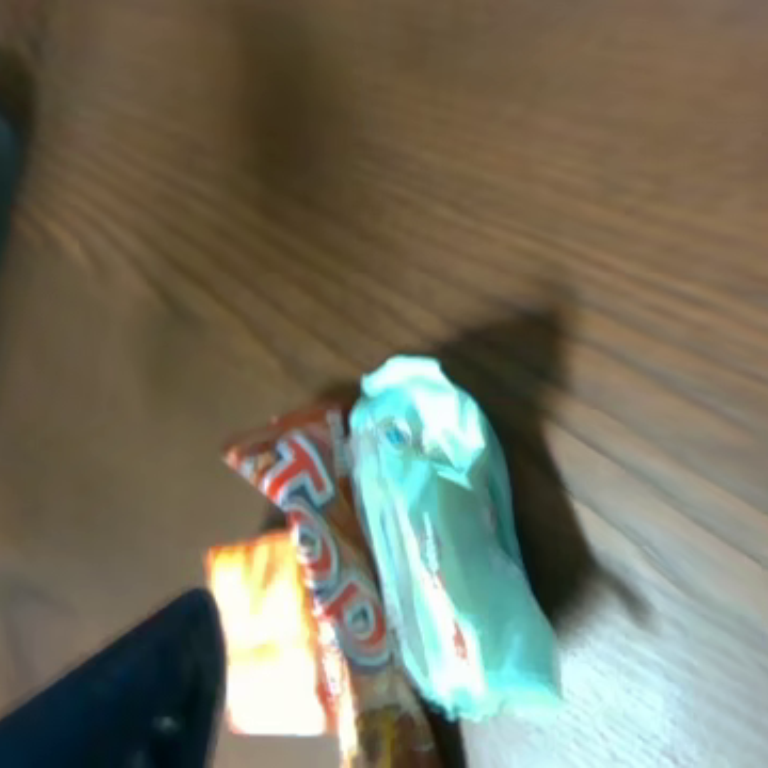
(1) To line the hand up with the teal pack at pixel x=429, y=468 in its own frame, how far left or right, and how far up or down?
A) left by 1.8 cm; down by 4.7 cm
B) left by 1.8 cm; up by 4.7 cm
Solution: A
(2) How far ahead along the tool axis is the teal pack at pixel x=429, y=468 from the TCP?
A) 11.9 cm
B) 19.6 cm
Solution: A
